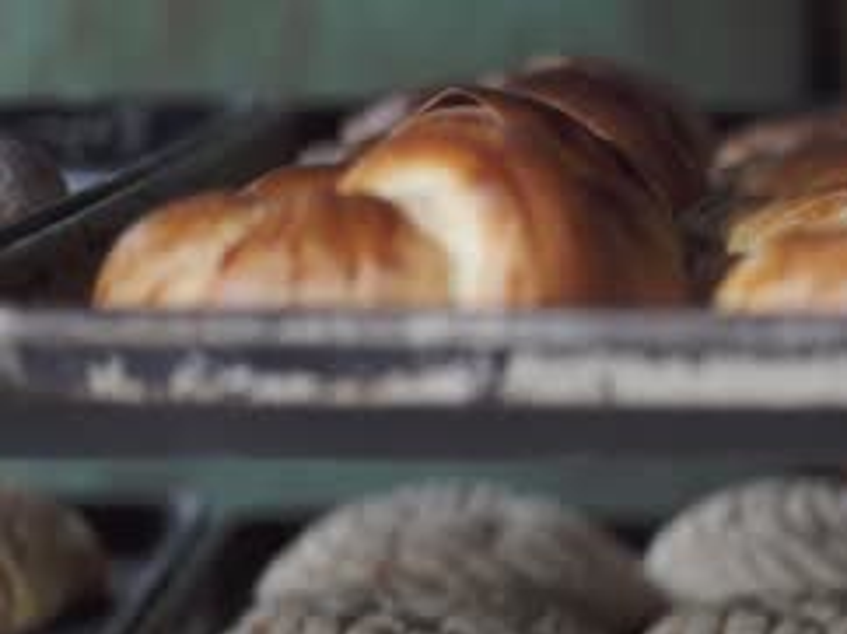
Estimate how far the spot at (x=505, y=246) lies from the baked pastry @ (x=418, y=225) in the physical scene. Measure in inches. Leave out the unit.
1.1
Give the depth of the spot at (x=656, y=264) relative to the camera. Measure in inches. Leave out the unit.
34.4
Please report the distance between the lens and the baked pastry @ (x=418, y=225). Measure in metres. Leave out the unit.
0.864
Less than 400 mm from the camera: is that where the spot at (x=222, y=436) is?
no
